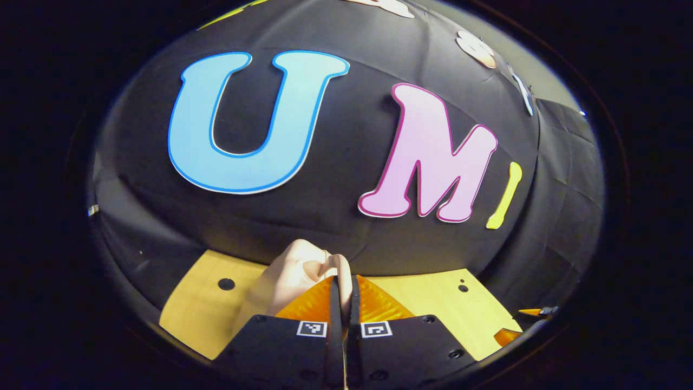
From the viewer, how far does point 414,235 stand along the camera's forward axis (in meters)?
0.427

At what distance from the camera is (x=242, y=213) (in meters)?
0.329

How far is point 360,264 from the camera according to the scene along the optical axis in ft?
1.469

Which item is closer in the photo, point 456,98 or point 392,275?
point 456,98

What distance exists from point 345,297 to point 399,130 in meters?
0.312

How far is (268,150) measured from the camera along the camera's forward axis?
265 millimetres

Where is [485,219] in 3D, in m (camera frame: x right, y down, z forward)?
(0.476, 0.081, 0.446)

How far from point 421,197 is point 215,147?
1.474 ft

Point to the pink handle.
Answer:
(303, 265)

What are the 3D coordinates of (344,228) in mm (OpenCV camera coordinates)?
(-2, 75, 375)

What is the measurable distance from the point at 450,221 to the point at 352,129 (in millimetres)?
377

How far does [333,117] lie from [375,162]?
0.121 meters

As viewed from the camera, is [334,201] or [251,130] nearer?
[251,130]

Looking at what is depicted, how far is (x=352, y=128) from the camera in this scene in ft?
0.930

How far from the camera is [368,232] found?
0.397 meters

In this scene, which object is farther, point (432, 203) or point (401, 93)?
point (432, 203)

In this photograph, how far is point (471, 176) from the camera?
37.4 cm

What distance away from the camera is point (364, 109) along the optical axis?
26.9 cm
